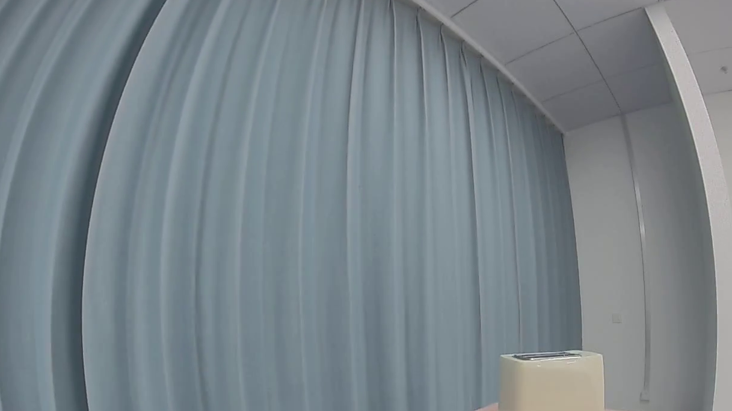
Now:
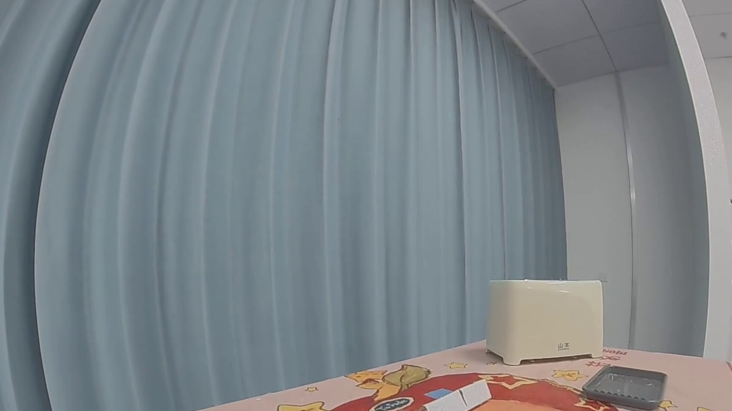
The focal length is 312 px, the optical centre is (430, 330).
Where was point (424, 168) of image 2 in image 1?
[440, 228]
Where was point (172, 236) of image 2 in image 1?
[209, 304]
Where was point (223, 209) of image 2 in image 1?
[256, 279]
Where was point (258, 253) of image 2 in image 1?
[288, 319]
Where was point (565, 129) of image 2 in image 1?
[575, 172]
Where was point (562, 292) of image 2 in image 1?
[566, 368]
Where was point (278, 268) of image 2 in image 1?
[306, 332]
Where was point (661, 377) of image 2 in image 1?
out of view
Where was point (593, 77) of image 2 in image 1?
[600, 120]
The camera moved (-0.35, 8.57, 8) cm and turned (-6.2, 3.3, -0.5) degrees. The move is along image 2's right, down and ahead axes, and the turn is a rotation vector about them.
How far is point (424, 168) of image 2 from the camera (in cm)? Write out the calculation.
Match in image 1: (440, 228)
Lens distortion: too large to triangulate
Depth by eye: about 130.0 cm
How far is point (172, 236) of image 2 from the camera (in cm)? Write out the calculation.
Match in image 1: (209, 304)
Lens distortion: too large to triangulate
Depth by eye: about 65.9 cm
